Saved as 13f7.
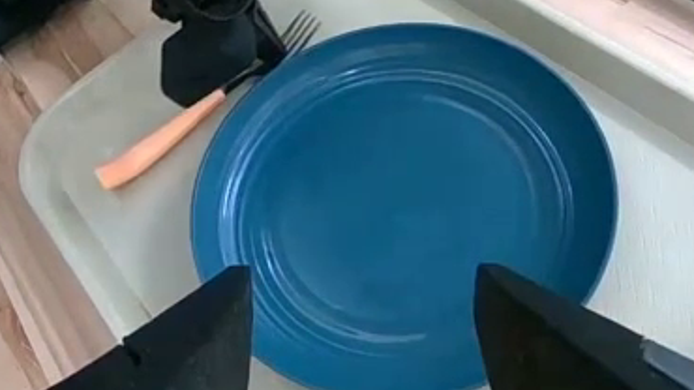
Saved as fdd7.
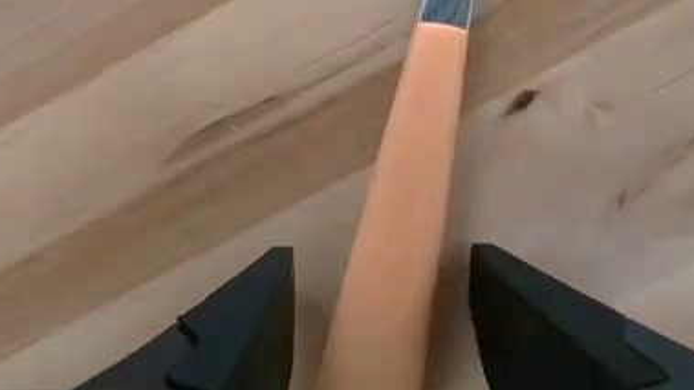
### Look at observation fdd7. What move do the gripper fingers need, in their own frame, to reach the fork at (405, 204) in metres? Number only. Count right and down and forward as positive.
(+0.002, -0.013, +0.000)

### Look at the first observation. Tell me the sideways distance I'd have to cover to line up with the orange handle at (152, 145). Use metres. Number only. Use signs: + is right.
-0.128

